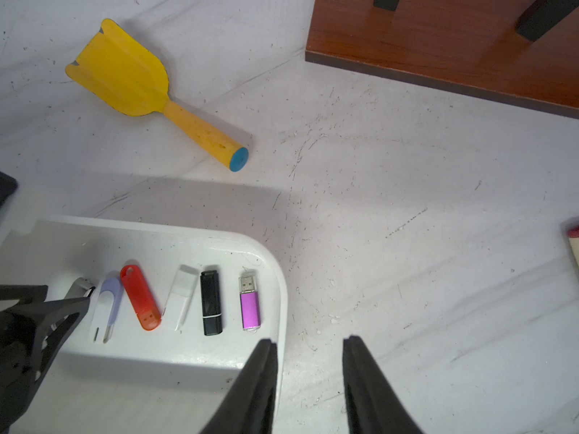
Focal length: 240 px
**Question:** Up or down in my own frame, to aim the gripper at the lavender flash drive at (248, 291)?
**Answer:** Down.

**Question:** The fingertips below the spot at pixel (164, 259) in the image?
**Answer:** Yes.

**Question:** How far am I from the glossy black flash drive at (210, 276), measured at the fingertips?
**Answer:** 17.6 centimetres.

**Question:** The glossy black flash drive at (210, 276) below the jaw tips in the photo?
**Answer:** No.

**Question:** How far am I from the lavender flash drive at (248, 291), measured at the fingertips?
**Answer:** 16.5 centimetres.

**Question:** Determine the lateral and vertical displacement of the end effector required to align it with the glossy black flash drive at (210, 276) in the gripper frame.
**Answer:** Left by 9.9 centimetres, down by 7.2 centimetres.

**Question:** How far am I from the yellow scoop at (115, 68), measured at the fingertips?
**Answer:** 32.6 centimetres.

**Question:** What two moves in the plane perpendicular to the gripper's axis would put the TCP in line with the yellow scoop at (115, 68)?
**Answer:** Left by 20.8 centimetres, up by 10.1 centimetres.

